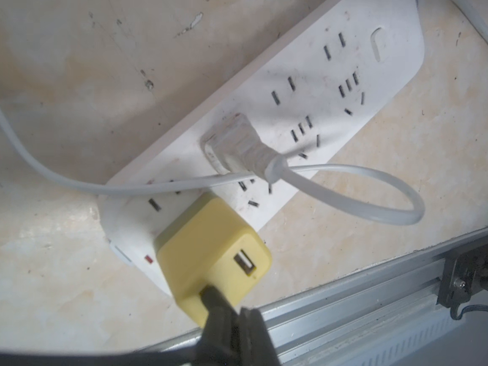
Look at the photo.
Compute the x-y correction (tool frame, no approach) needed to point the gripper at the power strip at pixel (x=358, y=61).
[A] left 0.08 m / up 0.05 m
[B] right 0.08 m / down 0.05 m
[C] right 0.08 m / up 0.05 m
[D] left 0.08 m / down 0.05 m
Answer:
[C] right 0.08 m / up 0.05 m
Is the yellow adapter at pixel (x=214, y=251) less than 0.01 m away from the gripper tips or not?
[A] No
[B] Yes
Answer:
[A] No
